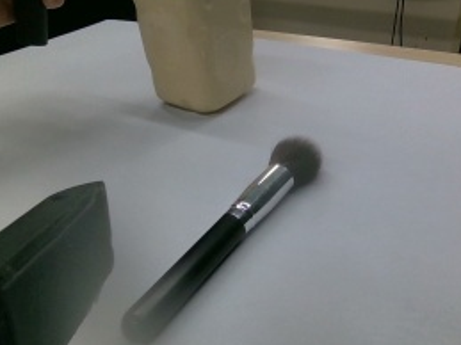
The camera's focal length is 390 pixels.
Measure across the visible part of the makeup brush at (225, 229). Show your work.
Physical size ≈ 15.5 cm
Edges: (124, 332), (312, 143)
Apparent size = √((312 − 124)² + (332 − 143)²) = 267 px
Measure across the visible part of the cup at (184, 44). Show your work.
Physical size ≈ 9.7 cm
Edges: (146, 53), (252, 29)
Apparent size = √((252 − 146)² + (53 − 29)²) = 109 px
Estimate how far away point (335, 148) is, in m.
0.296
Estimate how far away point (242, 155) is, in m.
0.298
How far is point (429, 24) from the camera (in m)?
1.403
